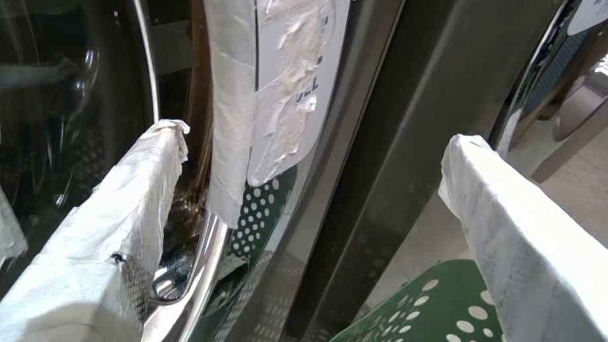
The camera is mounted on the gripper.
**Question:** Which one is more in the foreground, pixel 468,299 or pixel 380,96?
**Answer:** pixel 380,96

**Question:** Which one is more in the foreground, pixel 419,24 or pixel 431,335?
**Answer:** pixel 419,24

**Question:** How far is pixel 392,334 from where the picture was taken? [inches]
**Answer:** Pixel 392,334 sits about 19.3 inches away.

**Question:** What's the distance from my viewpoint to pixel 458,286? [inches]
**Answer:** It's about 17.7 inches away.

**Question:** distance camera pixel 384,335
[inches]
**Answer:** That's 18.9 inches.

**Question:** Give an estimate of the distance between pixel 392,334 and pixel 384,335. [inches]
**Answer:** ~0.6 inches

